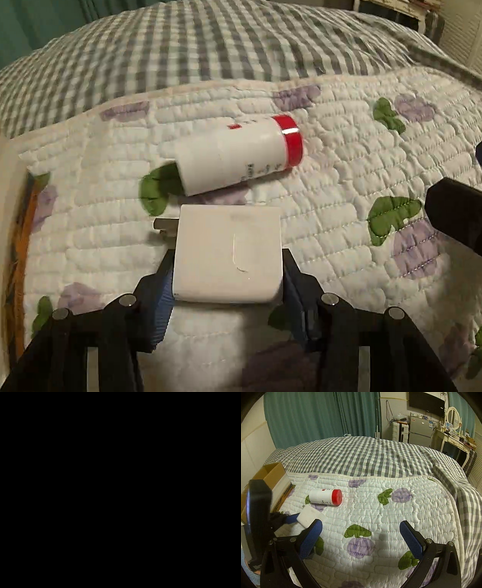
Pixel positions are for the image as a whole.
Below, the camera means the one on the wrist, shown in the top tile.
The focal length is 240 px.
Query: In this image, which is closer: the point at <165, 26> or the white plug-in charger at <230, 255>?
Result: I'd say the white plug-in charger at <230, 255>.
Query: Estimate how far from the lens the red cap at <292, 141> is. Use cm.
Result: The red cap at <292, 141> sits about 13.6 centimetres away.
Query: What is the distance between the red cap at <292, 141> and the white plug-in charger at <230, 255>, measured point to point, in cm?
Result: roughly 7.6 centimetres
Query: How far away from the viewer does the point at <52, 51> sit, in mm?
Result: Its depth is about 213 millimetres.
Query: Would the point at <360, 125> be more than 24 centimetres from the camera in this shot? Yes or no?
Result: no
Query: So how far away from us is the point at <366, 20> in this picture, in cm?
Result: About 27.9 centimetres from the camera.
